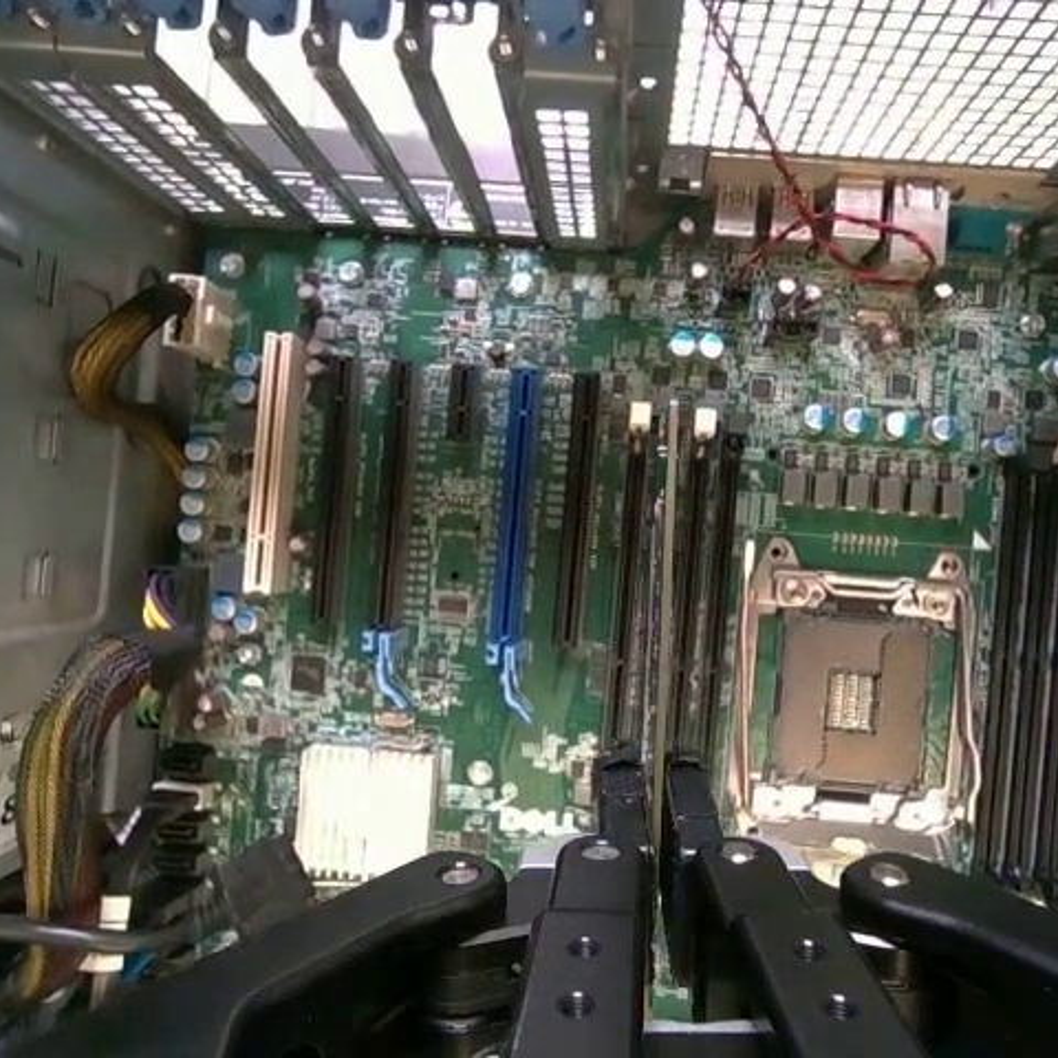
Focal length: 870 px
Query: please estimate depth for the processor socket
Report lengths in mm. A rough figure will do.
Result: 286 millimetres
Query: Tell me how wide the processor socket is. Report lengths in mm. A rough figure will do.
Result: 78 millimetres
